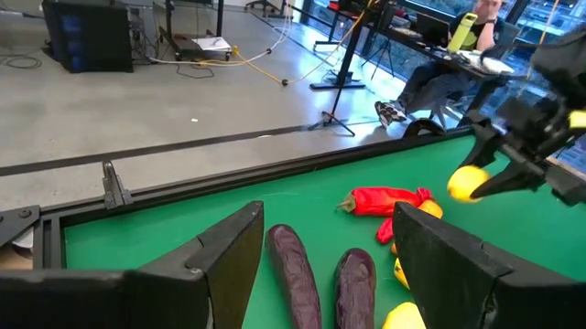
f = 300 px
**Question:** To drag the lemon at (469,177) away from the centre of the photo, which way should it be pulled, right or left?
**Answer:** right

**Question:** If the arm picks up objects in order from the right of the image to the left, which does it grab first, the red pepper at (369,201) or the lemon?
**Answer:** the lemon

